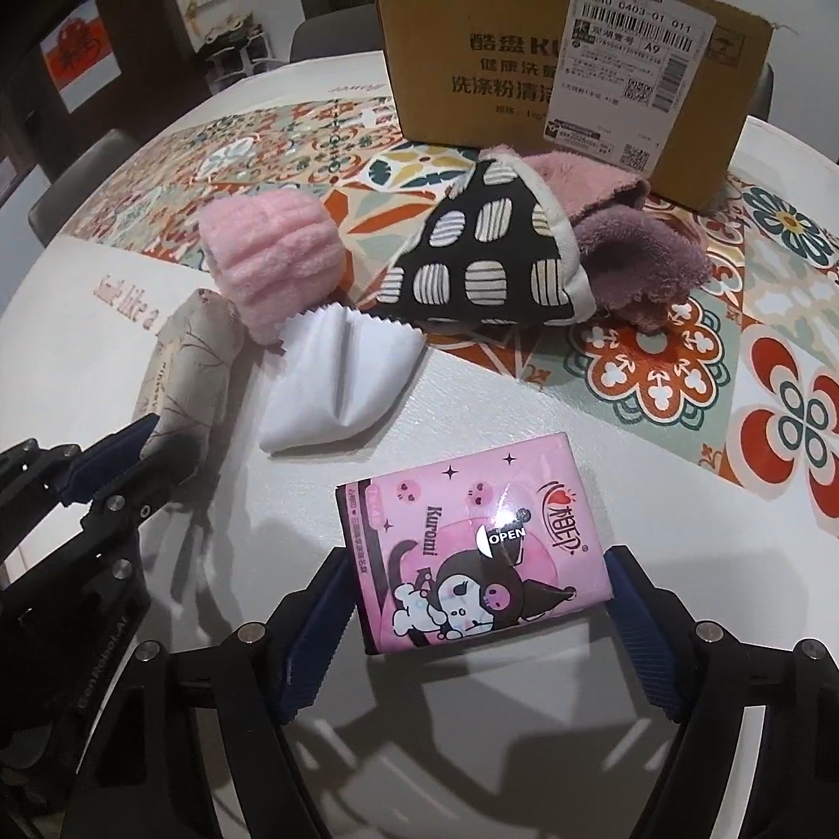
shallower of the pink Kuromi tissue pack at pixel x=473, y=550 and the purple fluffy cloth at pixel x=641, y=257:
The pink Kuromi tissue pack.
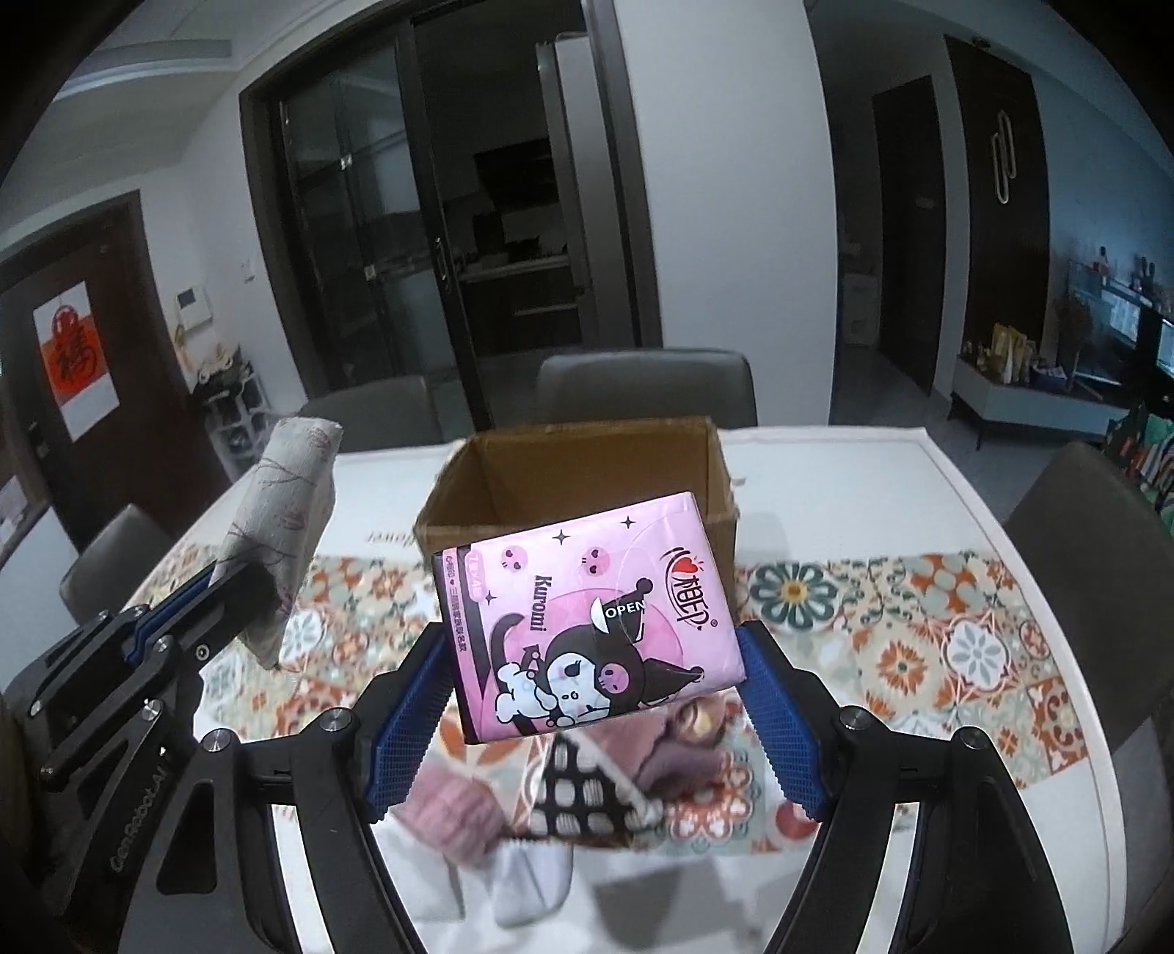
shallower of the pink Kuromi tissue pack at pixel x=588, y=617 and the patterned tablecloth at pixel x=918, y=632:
The pink Kuromi tissue pack.
